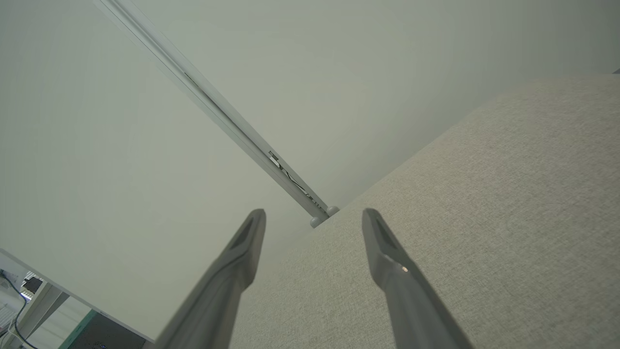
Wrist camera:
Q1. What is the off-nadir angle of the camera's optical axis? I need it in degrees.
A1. about 75°

